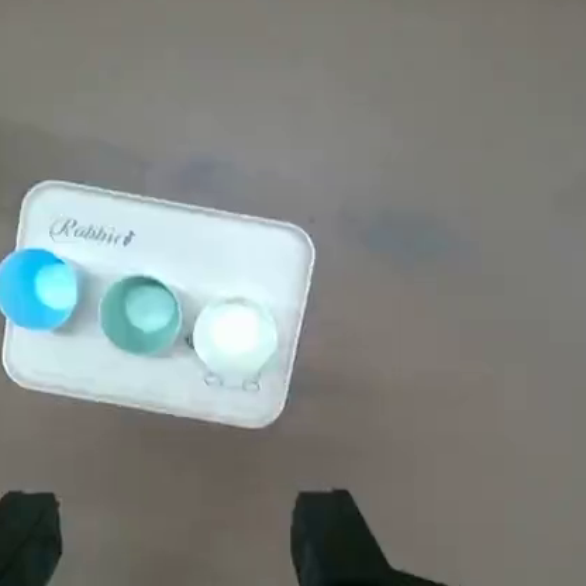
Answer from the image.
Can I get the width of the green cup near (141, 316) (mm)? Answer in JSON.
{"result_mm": 81}
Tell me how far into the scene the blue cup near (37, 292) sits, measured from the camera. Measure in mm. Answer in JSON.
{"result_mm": 522}
